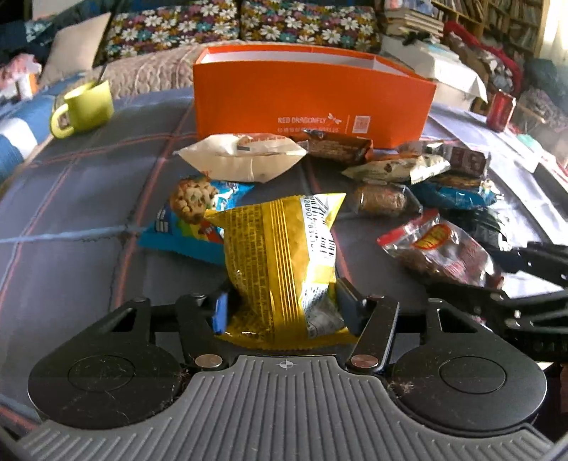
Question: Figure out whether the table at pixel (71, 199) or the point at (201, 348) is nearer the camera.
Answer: The point at (201, 348).

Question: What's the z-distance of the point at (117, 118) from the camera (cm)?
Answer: About 36.7 cm.

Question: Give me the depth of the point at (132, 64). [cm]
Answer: About 74.7 cm.

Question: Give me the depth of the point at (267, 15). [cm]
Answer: About 105.6 cm.

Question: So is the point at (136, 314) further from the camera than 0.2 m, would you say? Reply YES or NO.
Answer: NO.

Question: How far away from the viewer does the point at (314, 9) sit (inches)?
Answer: About 43.4 in.

